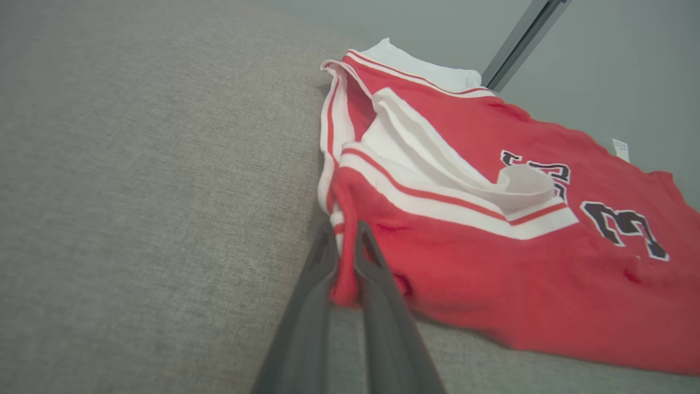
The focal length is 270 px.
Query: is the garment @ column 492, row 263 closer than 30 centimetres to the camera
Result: yes
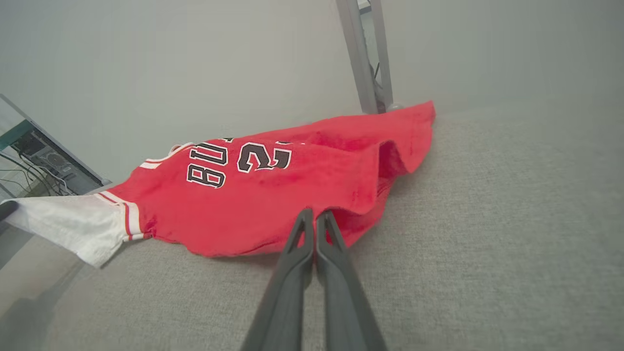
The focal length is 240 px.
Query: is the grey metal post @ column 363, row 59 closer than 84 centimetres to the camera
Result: yes
